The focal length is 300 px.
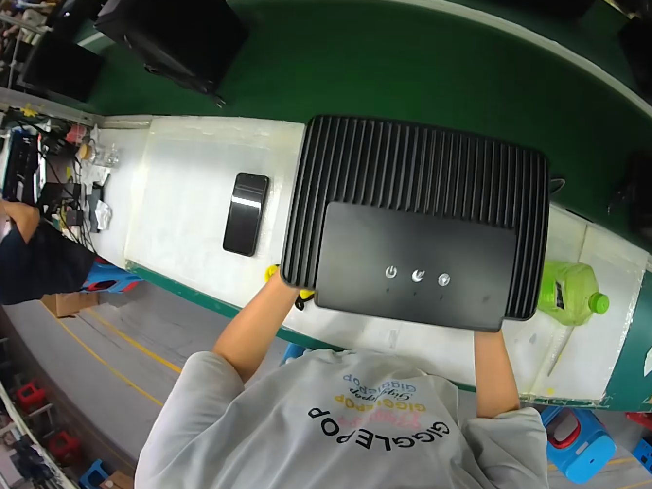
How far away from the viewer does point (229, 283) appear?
0.606 metres

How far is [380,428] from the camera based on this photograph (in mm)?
238

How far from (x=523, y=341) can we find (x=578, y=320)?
0.558ft

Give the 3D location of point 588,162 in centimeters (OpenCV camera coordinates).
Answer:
(66.6, -23.1, 52.3)

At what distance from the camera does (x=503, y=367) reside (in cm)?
30.4

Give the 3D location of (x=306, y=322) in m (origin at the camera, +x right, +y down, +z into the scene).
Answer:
(-0.041, 0.157, 0.589)

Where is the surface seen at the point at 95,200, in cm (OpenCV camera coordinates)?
(-73.0, -15.1, 72.2)

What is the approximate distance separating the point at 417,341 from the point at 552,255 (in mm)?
327

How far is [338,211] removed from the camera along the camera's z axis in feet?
0.663

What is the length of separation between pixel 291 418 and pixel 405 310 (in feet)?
0.524

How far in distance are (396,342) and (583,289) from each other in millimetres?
366

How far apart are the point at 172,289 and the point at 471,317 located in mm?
690

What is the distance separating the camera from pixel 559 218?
46.6 cm

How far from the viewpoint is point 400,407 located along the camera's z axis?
0.903 ft

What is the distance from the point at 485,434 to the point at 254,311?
1.080ft

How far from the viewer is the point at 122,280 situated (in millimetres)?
1553

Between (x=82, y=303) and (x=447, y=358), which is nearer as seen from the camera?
(x=447, y=358)

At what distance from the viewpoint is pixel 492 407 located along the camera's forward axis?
306 mm

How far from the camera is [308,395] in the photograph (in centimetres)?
28.8
